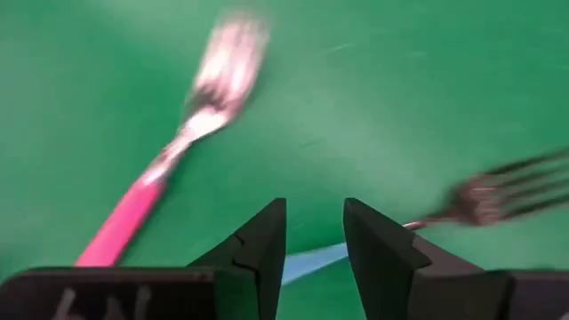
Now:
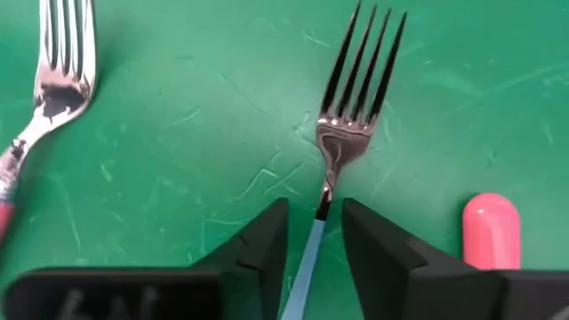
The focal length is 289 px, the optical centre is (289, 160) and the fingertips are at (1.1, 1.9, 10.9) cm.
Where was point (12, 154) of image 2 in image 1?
[167, 154]
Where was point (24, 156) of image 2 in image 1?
[175, 157]
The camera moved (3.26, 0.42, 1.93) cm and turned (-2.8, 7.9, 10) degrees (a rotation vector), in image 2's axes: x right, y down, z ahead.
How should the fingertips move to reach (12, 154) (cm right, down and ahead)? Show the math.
Same point in image 1: (167, 154)
Lens distortion: small
Without the rotation = (167, 154) rotated by (2.8, -7.9, -10) degrees = (117, 165)
Parallax in x = 117 − 12 = 105 px
Pixels from centre = 117 − 289 = -172 px
Depth = (focal length × move right − pixels from centre × move ahead) ÷ parallax = (289 × 3.26 − (-172) × 1.93) ÷ 105 = (942.14 − (-331.96)) ÷ 105 = 1274.1 ÷ 105 = 12.1 cm
Right of the camera ≈ -11.8 cm
Down from the camera ≈ -0.3 cm
Offset = (right, down, depth) − fingertips = (-11.8, -0.3, 12.1) − (1.1, 1.9, 10.9) = (-12.9, -2.2, 1.2) cm
Between the fingers? no
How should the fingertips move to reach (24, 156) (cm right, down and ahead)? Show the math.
Same point in image 1: (175, 157)
Lens distortion: small
Without the rotation = (175, 157) rotated by (2.8, -7.9, -10) degrees = (126, 167)
Parallax in x = 126 − 24 = 102 px
Pixels from centre = 126 − 289 = -163 px
Depth = (focal length × move right − pixels from centre × move ahead) ÷ parallax = (289 × 3.26 − (-163) × 1.93) ÷ 102 = (942.14 − (-314.59)) ÷ 102 = 1256.73 ÷ 102 = 12.3 cm
Right of the camera = (x − centre x) × depth ÷ focal length = (24 − 289) × 12.3 ÷ 289 = -11.3 cm
Down from the camera = (y − centre y) × depth ÷ focal length = (156 − 160) × 12.3 ÷ 289 = -0.2 cm
Offset = (right, down, depth) − fingertips = (-11.3, -0.2, 12.3) − (1.1, 1.9, 10.9) = (-12.4, -2.1, 1.4) cm
Between the fingers? no
